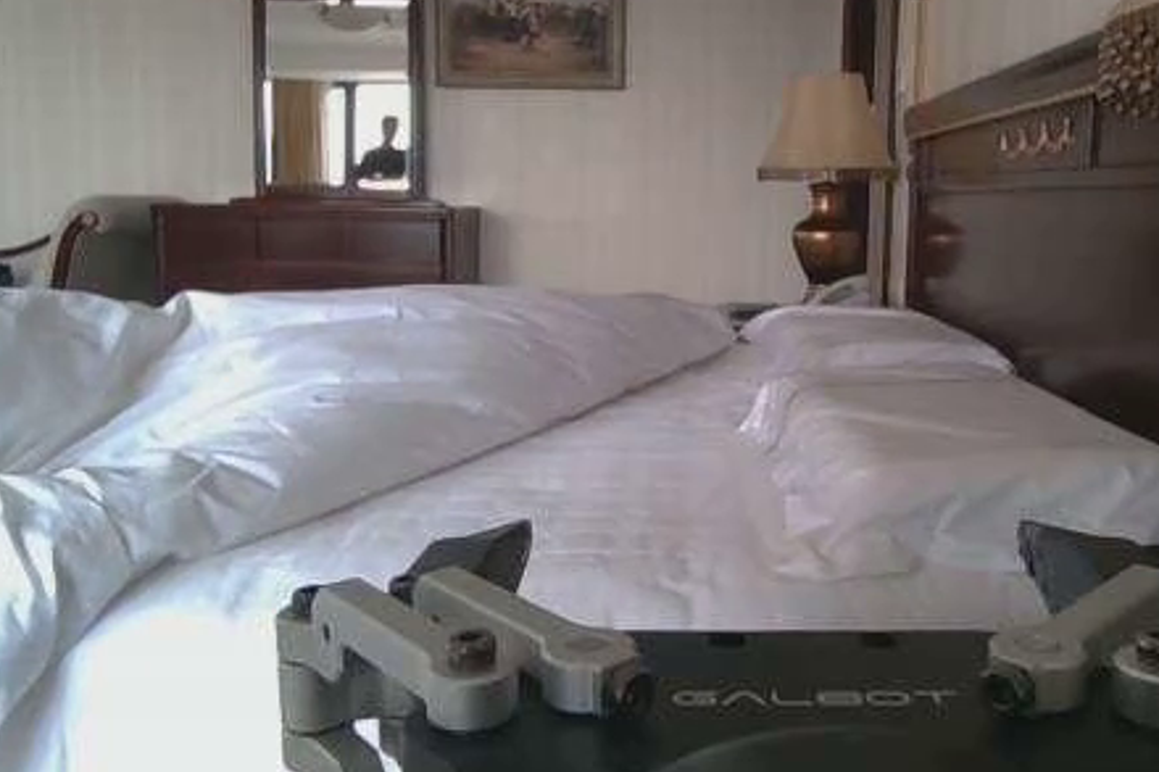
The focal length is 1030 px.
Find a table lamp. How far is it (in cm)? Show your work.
Position in the image: (831, 138)
Endpoints: (793, 86), (863, 247)
Span in the image = sqrt((863 - 793)**2 + (247 - 86)**2) = 176 px
Actual span ~ 54.4 cm
Depth = focal length * actual span / span in the image = 1030 * 54.4 / 176 = 318.4 cm
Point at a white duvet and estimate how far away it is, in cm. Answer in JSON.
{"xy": [88, 441], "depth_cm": 114.4}
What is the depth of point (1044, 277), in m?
1.780
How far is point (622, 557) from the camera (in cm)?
103.3
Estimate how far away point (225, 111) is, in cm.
440.8
